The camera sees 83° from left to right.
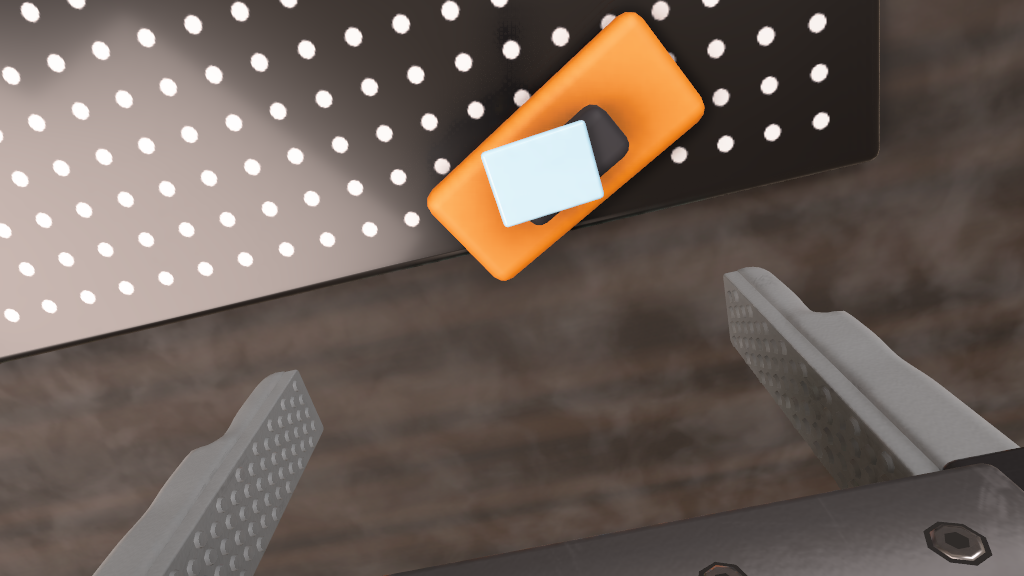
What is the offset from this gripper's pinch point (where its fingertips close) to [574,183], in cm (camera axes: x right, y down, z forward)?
(2.6, -6.1, 9.2)

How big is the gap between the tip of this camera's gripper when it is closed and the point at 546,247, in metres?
0.142

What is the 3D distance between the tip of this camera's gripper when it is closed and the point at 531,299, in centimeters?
17.7

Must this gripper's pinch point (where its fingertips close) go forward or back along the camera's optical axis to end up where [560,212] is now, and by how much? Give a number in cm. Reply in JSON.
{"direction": "forward", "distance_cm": 12.6}

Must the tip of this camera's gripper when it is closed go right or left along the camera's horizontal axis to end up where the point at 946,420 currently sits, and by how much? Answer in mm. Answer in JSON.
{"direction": "right", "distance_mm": 61}

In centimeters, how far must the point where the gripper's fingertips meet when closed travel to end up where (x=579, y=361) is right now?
19.8

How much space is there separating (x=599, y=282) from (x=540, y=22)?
13.7cm

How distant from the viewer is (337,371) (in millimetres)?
345

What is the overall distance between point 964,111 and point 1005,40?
34 mm

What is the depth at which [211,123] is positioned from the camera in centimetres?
27.8

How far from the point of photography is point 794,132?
28.1 centimetres

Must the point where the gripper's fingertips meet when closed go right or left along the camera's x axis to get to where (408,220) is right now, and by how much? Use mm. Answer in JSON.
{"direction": "left", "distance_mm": 53}

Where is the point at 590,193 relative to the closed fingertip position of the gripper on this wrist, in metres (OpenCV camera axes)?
(0.033, -0.057, 0.094)

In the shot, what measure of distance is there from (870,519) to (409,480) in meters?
0.352

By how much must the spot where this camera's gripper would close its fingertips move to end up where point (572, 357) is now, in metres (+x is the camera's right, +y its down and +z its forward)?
(0.036, 0.024, 0.191)

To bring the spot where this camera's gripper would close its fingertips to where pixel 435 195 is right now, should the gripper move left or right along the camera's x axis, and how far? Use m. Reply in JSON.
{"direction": "left", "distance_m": 0.037}

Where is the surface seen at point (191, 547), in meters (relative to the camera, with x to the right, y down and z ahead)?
(-0.056, 0.045, 0.101)

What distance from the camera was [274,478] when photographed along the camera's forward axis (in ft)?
0.424

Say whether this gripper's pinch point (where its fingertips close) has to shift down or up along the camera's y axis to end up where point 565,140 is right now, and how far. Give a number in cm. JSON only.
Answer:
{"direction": "up", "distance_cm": 7.8}

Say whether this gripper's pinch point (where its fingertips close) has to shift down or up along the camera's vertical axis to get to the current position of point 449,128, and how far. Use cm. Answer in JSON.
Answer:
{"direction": "up", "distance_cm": 9.4}
